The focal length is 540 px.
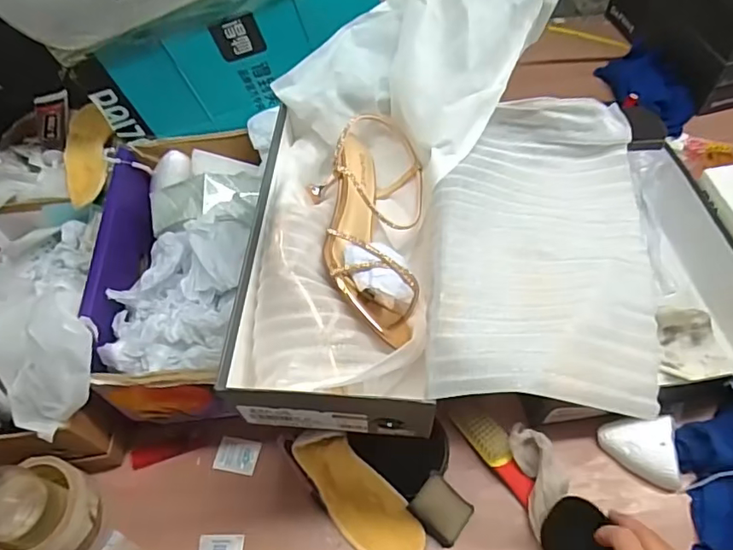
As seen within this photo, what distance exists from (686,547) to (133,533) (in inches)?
21.34

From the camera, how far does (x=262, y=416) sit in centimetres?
42.8

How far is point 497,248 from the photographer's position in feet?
1.391

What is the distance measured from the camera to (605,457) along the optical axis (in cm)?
56.5

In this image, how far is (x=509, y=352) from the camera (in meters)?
0.367

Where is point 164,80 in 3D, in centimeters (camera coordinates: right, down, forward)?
(-22.4, -21.5, 60.4)

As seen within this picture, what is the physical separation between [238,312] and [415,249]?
178 mm

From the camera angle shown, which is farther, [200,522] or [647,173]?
[647,173]

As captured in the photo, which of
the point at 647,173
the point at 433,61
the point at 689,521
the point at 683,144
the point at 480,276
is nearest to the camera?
the point at 480,276

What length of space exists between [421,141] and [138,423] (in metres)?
0.430

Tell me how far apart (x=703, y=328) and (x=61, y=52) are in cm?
74.8

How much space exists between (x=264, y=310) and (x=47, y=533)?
28.2 centimetres

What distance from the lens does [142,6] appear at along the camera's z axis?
1.689 ft

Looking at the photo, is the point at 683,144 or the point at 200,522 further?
the point at 683,144

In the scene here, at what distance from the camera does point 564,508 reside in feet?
1.680

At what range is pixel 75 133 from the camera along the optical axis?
72.7 cm

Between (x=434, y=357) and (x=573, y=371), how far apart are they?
0.092 metres

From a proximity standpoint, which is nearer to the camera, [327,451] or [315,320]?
[315,320]

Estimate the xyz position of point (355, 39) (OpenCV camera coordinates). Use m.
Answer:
(-0.010, -0.223, 0.516)

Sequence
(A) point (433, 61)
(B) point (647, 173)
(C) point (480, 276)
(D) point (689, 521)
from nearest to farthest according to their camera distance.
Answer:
1. (C) point (480, 276)
2. (A) point (433, 61)
3. (D) point (689, 521)
4. (B) point (647, 173)

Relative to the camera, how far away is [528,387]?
350 millimetres

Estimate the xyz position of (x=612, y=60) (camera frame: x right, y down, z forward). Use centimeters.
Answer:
(40.6, -35.5, 90.1)

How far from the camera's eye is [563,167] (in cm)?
48.2
